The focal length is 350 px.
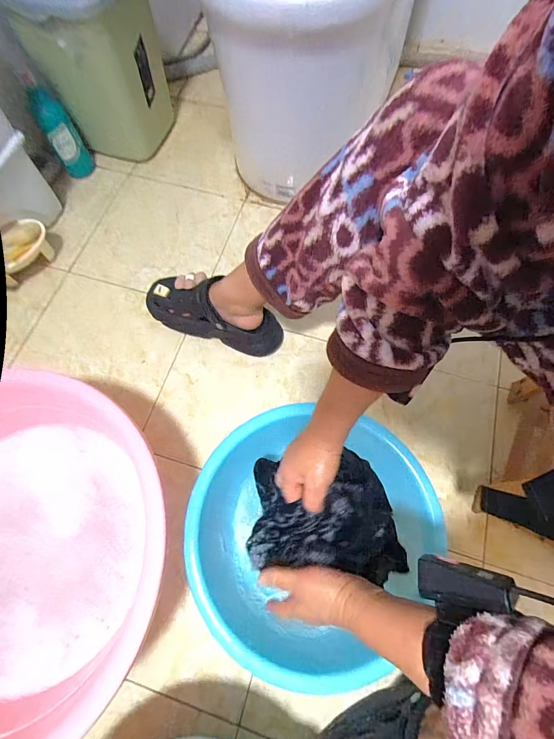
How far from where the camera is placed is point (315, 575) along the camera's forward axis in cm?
37.7

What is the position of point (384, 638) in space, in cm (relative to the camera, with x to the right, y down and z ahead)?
(9.7, 24.3, 31.3)

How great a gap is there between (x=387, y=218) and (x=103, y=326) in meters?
0.648

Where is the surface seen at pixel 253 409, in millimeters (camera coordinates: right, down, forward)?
(-45, 78, 670)

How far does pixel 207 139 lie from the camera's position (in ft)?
3.204

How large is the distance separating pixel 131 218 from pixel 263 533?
2.558 feet

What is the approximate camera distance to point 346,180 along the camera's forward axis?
366 millimetres

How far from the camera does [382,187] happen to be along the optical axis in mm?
332

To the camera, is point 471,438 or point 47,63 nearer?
point 471,438

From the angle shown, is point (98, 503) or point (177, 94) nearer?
point (98, 503)

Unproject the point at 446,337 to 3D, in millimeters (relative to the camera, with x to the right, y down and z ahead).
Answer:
(159, -30, 325)

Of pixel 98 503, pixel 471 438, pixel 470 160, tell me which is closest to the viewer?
pixel 470 160

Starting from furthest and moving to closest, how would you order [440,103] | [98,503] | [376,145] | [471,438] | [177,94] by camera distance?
[177,94] > [471,438] > [98,503] > [376,145] > [440,103]

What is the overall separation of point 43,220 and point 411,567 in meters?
1.042

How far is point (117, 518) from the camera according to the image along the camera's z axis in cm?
54.0

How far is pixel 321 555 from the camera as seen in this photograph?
0.400 metres

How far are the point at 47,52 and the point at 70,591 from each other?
1.017 meters

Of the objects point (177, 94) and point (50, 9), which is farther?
point (177, 94)

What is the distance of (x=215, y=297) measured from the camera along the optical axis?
1.988ft

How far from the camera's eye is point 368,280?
0.294m

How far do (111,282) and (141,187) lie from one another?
298 mm

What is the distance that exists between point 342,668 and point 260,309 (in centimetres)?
53.7

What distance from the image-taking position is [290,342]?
0.715 m
